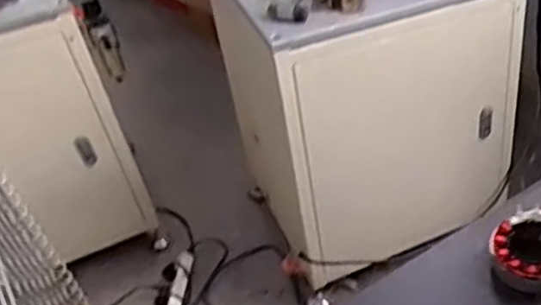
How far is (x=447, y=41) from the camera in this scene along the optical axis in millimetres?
1308

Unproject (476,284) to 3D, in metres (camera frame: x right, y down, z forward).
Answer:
(0.210, 0.136, 0.658)

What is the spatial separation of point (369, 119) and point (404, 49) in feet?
0.555

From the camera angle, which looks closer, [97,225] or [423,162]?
[423,162]

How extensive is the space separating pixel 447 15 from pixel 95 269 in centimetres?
108.6

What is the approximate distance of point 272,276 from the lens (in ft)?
5.724

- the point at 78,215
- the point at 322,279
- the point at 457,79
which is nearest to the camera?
the point at 457,79

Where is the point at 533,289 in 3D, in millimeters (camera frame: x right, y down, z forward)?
(265, 139, 641)

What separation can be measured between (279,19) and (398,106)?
13.19 inches

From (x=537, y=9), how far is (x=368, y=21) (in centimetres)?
88.7

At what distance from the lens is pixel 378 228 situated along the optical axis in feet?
4.993

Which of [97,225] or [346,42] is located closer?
[346,42]

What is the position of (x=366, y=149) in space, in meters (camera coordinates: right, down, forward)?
(0.207, -0.006, 1.419)

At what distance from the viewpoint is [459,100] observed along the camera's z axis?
1.402 metres

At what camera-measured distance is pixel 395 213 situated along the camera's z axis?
151.5cm

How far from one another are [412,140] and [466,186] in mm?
188

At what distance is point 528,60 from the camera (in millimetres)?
1878

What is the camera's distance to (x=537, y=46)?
188.5 centimetres

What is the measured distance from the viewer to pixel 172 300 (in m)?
1.720

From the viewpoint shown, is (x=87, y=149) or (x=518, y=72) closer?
(x=518, y=72)

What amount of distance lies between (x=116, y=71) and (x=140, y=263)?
502 mm

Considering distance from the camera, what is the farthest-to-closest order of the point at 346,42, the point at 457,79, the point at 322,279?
the point at 322,279, the point at 457,79, the point at 346,42

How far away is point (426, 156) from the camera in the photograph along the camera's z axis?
146.2 centimetres
